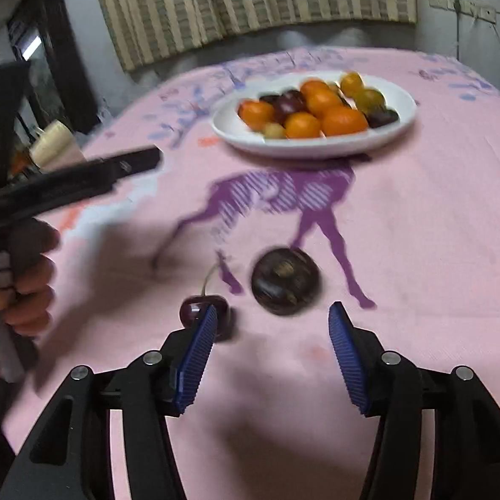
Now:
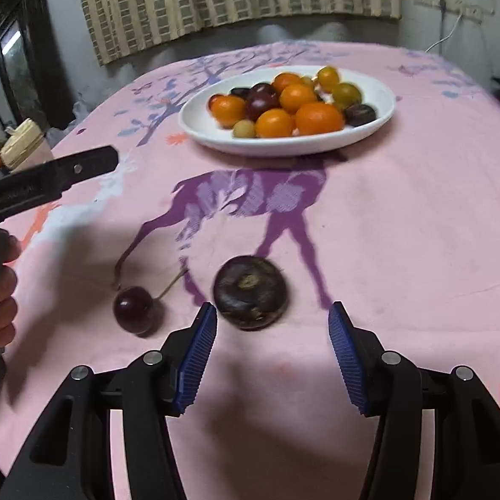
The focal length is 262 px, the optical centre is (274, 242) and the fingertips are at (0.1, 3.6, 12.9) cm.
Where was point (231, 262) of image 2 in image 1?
[267, 254]
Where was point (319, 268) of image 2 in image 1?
[348, 258]
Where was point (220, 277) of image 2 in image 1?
[257, 267]
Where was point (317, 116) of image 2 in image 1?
[342, 120]
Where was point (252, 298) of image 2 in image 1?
[288, 285]
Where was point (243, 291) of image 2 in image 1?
[279, 278]
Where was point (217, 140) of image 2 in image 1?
[249, 142]
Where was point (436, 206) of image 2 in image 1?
[456, 203]
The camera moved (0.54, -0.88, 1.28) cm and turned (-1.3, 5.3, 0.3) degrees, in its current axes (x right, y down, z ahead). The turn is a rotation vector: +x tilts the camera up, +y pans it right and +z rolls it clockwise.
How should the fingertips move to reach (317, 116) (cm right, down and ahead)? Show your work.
In image 1: (342, 120)
Lens distortion: too large to triangulate
Depth by eye ≈ 20.9 cm
Right of the camera ≈ 3.8 cm
Down from the camera ≈ -11.0 cm
Offset = (right, down, depth) − fingertips = (3.8, -11.0, 20.9) − (0.1, 3.6, 12.9) = (3.7, -14.6, 8.0) cm
Between the fingers? no
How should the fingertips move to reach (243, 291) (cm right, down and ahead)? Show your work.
In image 1: (279, 278)
Lens distortion: small
With the camera's turn undone = (279, 278) rotated by (1.3, -5.3, -0.3) degrees = (255, 272)
Parallax in y = 272 − 291 = -19 px
Pixels from centre = 272 − 242 = 30 px
Depth = (focal length × move down − pixels from centre × move ahead) ÷ parallax = (262 × (-0.88) − 30 × 1.28) ÷ (-19) = (-230.56 − 38.4) ÷ (-19) = -268.96 ÷ (-19) = 14.2 cm
Right of the camera = (x − centre x) × depth ÷ focal length = (243 − 274) × 14.2 ÷ 262 = -1.7 cm
Down from the camera = (y − centre y) × depth ÷ focal length = (291 − 242) × 14.2 ÷ 262 = 2.7 cm
Offset = (right, down, depth) − fingertips = (-1.7, 2.7, 14.2) − (0.1, 3.6, 12.9) = (-1.8, -0.9, 1.3) cm
Between the fingers? maybe
